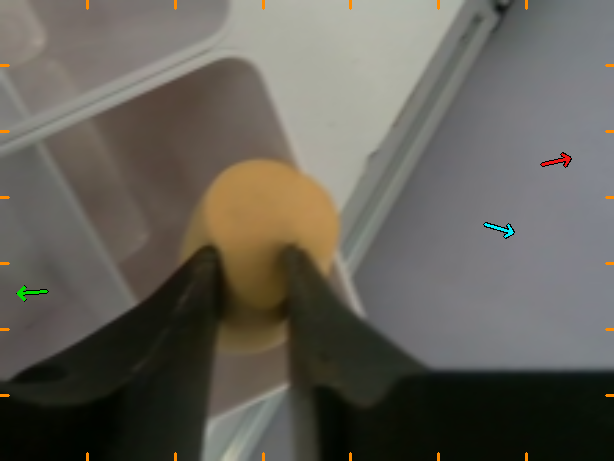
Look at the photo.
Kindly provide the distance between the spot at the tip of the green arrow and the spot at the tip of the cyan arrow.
25.2 centimetres

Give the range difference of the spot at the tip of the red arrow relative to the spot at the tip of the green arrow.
9.6 centimetres

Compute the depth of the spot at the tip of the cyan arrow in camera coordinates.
34.5 centimetres

